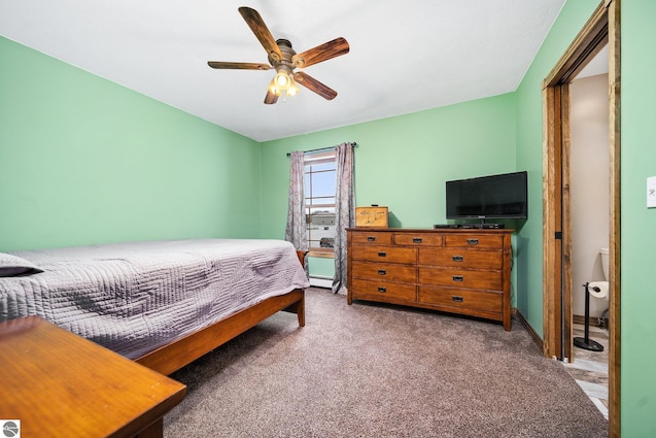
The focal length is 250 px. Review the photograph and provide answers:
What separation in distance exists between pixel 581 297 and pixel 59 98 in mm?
5208

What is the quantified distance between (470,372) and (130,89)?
4.07 meters

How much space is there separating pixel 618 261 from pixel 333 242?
334cm

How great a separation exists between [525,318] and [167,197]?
4118mm

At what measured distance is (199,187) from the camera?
3.42 m

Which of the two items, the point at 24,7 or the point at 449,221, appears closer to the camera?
the point at 24,7

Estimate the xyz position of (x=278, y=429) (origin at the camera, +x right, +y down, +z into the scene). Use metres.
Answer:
(-0.25, 1.05, 1.25)

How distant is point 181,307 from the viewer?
54.2 inches

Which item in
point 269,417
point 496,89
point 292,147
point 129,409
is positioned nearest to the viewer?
point 129,409

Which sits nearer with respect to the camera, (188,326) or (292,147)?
(188,326)

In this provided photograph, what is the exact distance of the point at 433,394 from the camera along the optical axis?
58.6 inches

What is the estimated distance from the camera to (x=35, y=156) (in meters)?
2.09

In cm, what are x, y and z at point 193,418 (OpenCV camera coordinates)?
(-71, 106, 131)

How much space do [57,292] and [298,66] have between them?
6.22 ft

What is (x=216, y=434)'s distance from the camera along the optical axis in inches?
48.0

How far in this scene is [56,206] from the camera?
2195 millimetres

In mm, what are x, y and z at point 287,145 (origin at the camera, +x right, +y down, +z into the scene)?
(-688, -1253, 4264)

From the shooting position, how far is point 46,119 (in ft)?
7.03

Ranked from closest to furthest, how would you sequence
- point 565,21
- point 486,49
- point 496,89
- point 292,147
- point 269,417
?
point 269,417, point 565,21, point 486,49, point 496,89, point 292,147

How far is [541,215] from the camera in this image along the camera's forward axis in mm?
2035

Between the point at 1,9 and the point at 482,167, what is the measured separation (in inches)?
172

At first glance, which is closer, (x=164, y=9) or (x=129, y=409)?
(x=129, y=409)

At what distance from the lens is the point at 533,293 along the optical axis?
87.9 inches
